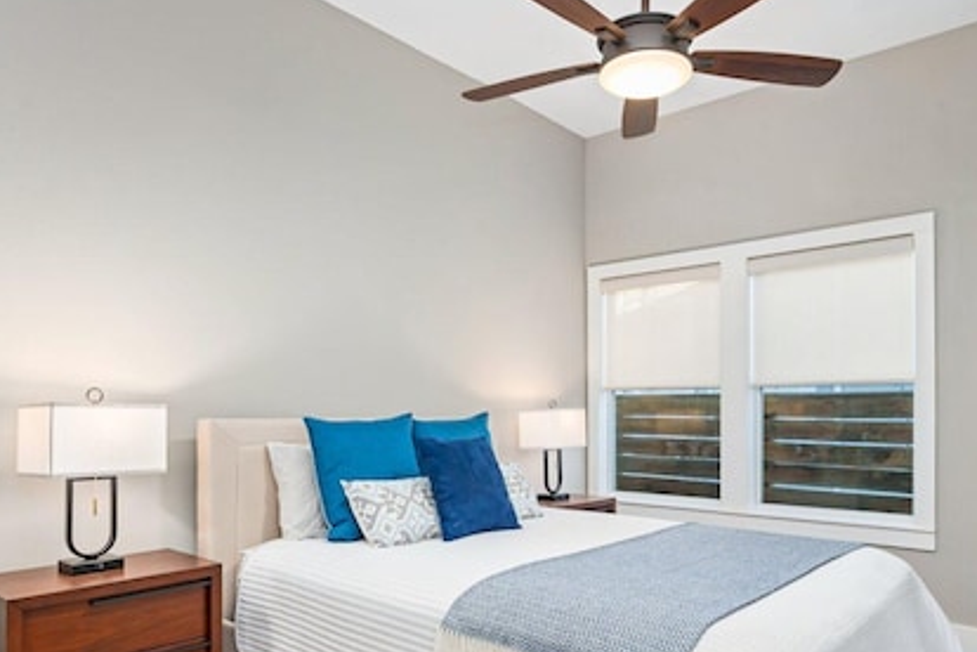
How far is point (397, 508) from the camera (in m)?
2.809
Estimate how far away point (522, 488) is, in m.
3.449
